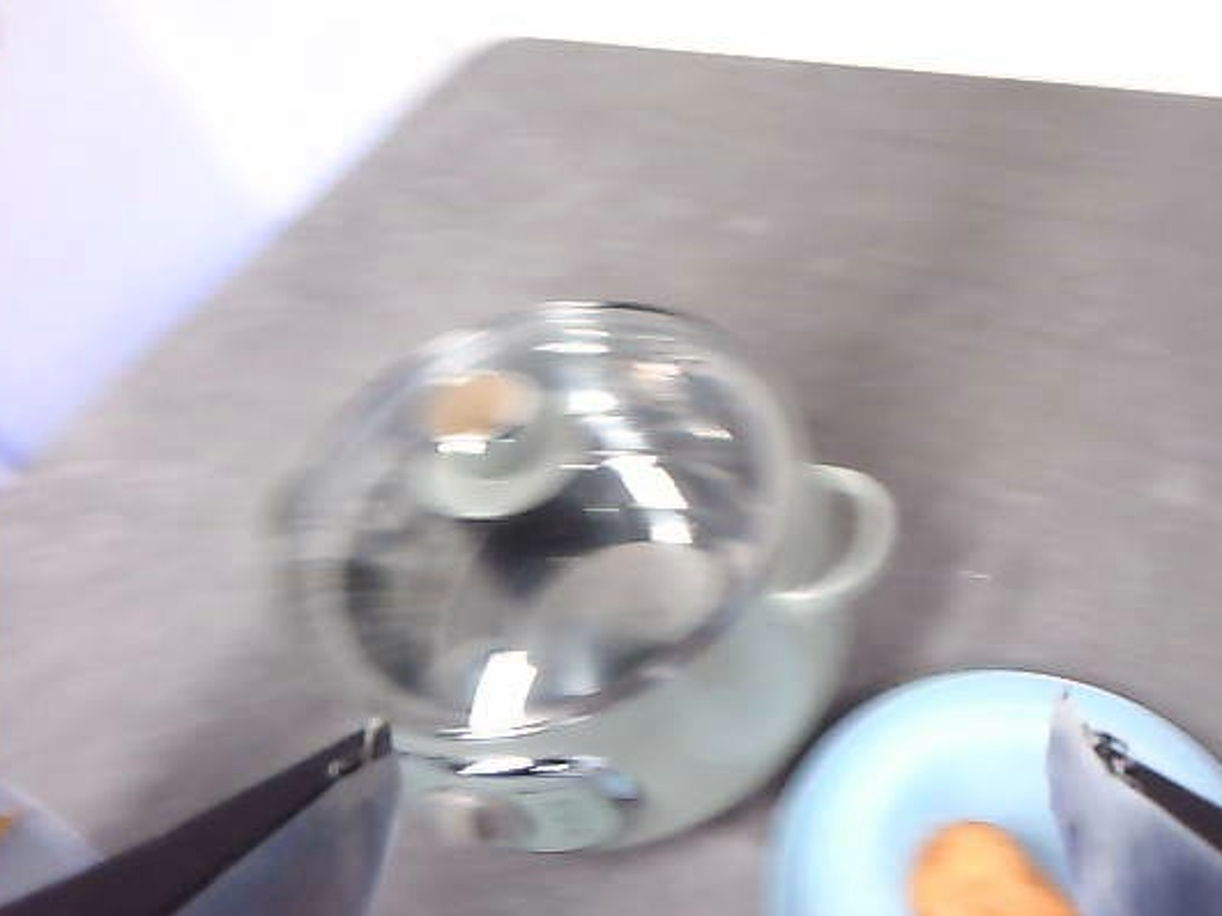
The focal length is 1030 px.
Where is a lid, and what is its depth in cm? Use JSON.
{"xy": [611, 562], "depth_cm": 58.2}
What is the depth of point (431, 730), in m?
0.412
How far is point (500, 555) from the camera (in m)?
0.565
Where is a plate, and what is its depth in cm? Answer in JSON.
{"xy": [944, 749], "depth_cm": 47.5}
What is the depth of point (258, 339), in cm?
82.1
